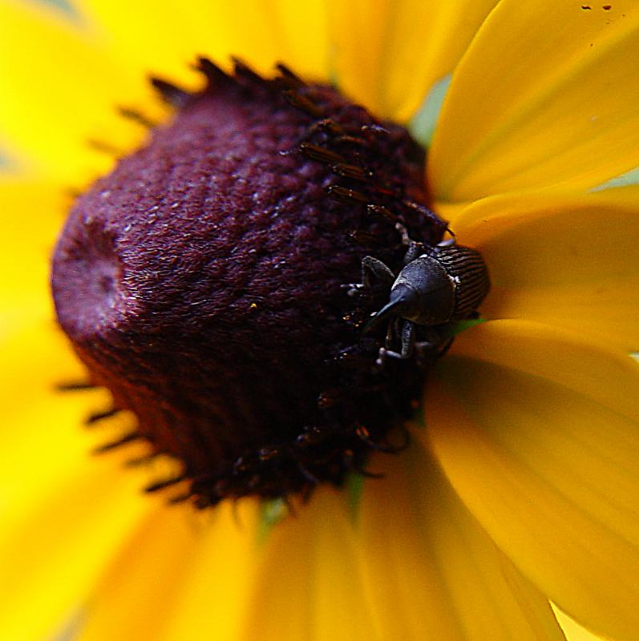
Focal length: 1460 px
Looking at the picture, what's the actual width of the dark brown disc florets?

1.5 centimetres

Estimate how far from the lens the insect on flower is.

4.9 centimetres

